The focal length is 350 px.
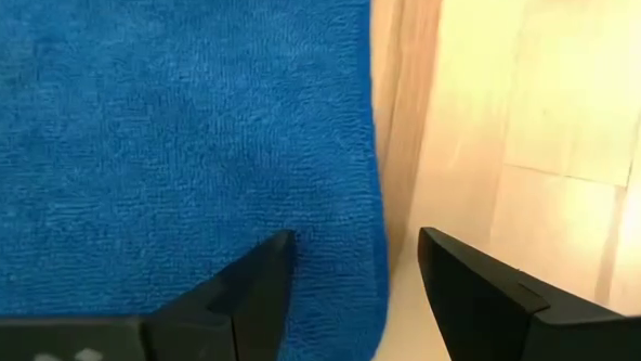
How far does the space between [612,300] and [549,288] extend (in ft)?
0.26

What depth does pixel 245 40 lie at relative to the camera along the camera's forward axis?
11.1 centimetres

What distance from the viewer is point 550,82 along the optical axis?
0.386 feet

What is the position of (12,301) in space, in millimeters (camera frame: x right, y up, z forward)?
(-92, -36, 103)

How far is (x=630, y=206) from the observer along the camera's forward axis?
119 millimetres

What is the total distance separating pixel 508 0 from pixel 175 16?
10.9 centimetres

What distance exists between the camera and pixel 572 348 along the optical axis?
0.05 metres

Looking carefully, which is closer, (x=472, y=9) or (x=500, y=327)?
(x=500, y=327)

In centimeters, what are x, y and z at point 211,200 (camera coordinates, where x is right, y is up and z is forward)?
(-3.4, -0.6, 10.8)

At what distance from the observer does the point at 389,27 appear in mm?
115

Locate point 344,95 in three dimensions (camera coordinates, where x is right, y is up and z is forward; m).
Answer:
(0.008, 0.027, 0.112)

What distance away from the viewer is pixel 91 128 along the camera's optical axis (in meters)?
0.11

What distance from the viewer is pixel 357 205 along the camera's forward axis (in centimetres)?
11.1

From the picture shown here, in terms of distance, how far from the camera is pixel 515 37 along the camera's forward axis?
117mm

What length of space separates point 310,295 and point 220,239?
0.03m

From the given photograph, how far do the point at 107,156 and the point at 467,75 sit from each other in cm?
11.8

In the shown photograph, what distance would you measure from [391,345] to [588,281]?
0.232 ft

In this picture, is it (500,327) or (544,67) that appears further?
(544,67)

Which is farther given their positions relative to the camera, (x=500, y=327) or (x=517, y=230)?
(x=517, y=230)

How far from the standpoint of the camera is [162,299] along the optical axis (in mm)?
107

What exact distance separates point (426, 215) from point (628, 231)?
0.234ft
